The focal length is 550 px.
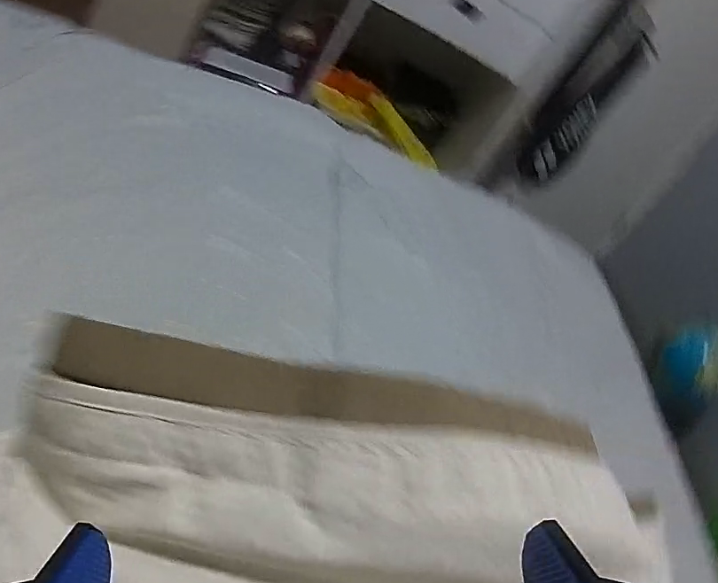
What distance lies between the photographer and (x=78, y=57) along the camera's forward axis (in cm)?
72.5

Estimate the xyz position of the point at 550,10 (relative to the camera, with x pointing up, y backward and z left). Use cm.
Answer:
(81.7, -134.3, -54.6)

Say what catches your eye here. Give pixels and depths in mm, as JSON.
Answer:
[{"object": "globe ball", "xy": [691, 361], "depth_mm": 1402}, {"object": "pale blue bed", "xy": [144, 202], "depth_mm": 538}]

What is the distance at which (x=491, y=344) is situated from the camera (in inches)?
26.83

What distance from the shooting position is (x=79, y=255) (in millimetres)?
438

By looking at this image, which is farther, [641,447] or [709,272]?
[709,272]

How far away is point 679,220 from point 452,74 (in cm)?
109.4

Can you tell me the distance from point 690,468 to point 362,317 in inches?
62.25

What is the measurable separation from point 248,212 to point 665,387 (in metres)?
1.41

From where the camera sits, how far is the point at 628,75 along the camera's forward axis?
1674mm

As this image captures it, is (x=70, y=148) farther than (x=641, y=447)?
No

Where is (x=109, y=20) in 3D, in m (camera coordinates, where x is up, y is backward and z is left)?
(0.763, -1.242, 0.644)

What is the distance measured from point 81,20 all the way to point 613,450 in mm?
1145

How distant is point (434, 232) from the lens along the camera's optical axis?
32.72 inches

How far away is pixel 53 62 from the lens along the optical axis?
68.5cm

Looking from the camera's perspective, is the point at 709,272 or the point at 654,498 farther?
the point at 709,272

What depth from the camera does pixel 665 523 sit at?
60.3cm

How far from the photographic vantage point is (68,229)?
1.497ft
